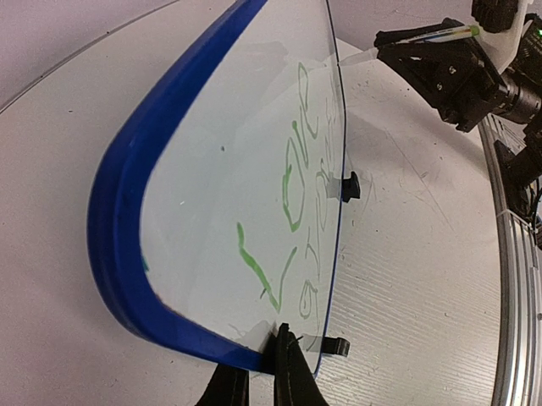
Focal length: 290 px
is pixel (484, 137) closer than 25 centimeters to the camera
No
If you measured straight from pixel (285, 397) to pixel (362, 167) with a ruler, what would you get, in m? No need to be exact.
0.31 meters
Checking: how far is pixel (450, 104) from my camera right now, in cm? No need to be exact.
21 centimeters
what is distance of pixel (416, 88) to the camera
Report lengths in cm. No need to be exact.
22 centimeters
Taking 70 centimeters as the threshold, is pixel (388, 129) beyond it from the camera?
No
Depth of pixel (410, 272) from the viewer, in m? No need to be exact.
0.27 meters
